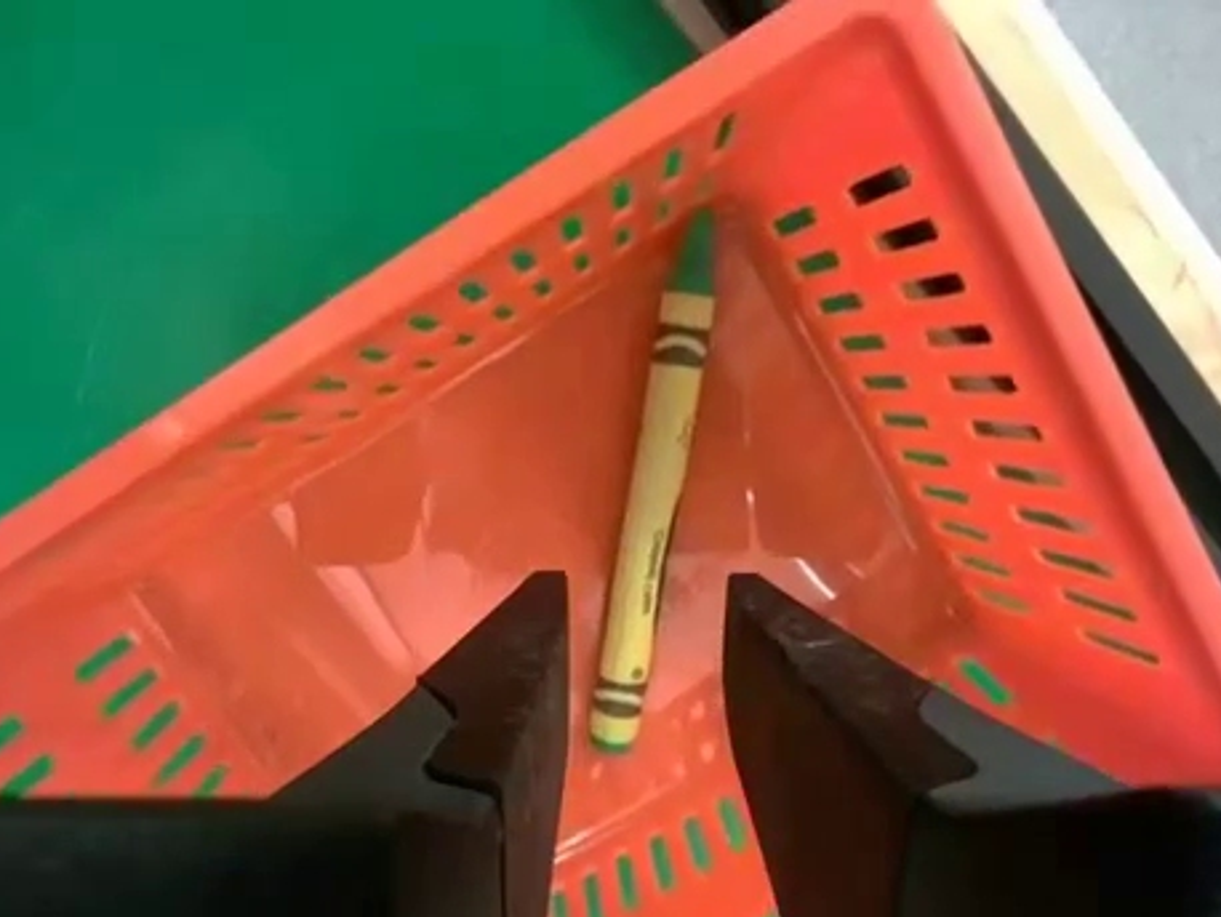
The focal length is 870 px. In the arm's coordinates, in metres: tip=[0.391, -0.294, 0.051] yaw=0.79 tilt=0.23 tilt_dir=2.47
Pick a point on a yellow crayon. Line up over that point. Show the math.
Yellow crayon: pixel (646, 515)
Where the gripper would land: (646, 557)
Error right in the picture: about 0.000 m
Error up in the picture: about 0.007 m
Picture right, in the arm's axes = (cos(yaw), sin(yaw)) = (cos(0.79), sin(0.79)) = (0.704, 0.710)
Picture up, in the arm's axes = (-sin(yaw), cos(yaw)) = (-0.710, 0.704)
Move = error right * picture right + error up * picture up = 0.000 * (0.704, 0.710) + 0.007 * (-0.710, 0.704) = (-0.005, 0.005) m
Goal = tip + move = (0.391, -0.294) + (-0.005, 0.005) = (0.386, -0.289) m
Length of the move = sqrt((-0.005)^2 + 0.005^2) = 0.007 m
Lined up to begin with (within 0.02 m)? 0.007 < 0.02, so yes
